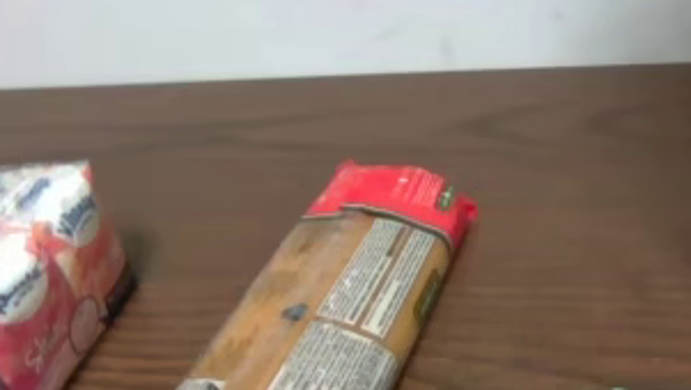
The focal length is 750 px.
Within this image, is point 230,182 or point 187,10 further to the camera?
point 187,10

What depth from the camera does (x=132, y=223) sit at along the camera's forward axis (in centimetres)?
48.7

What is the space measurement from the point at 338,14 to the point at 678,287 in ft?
1.19

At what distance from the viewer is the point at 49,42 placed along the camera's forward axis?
2.221 feet

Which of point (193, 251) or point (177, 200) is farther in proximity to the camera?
point (177, 200)

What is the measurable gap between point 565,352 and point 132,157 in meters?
0.35

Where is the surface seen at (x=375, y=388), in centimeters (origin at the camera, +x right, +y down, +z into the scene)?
(1.3, 8.0, 30.7)

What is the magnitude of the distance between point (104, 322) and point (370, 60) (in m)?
0.32

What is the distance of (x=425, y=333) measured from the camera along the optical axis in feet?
1.17

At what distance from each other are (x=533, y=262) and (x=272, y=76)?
0.34 meters

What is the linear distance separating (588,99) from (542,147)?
0.08m

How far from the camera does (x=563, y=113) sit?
0.53 meters

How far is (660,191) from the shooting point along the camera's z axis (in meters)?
0.42

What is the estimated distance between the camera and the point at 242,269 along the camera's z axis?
42.7cm

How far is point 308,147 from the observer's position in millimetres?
536

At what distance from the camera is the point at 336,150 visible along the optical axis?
0.53 metres

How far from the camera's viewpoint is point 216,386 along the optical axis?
1.014 feet

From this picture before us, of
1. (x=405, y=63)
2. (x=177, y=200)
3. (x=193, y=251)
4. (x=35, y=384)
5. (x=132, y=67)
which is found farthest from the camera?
(x=132, y=67)

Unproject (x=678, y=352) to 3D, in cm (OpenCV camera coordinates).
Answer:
(15.0, 7.1, 31.5)

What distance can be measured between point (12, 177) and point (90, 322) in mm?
80

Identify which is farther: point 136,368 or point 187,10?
point 187,10

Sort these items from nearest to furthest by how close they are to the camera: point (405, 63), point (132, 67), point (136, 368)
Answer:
point (136, 368), point (405, 63), point (132, 67)

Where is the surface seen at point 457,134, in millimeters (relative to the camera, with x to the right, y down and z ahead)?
(80, -43, 521)
